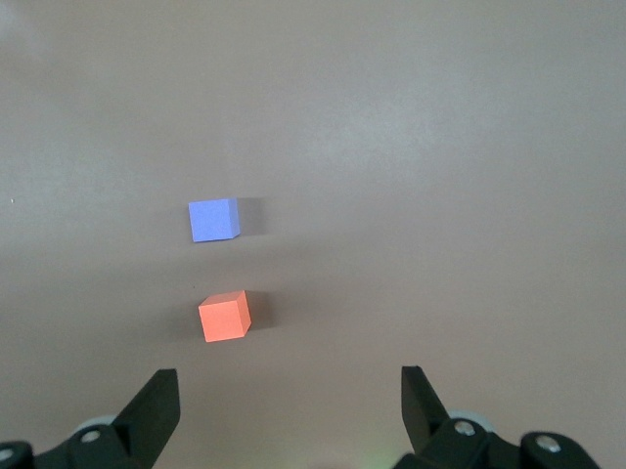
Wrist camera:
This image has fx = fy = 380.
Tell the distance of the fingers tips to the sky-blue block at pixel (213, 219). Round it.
44 cm.

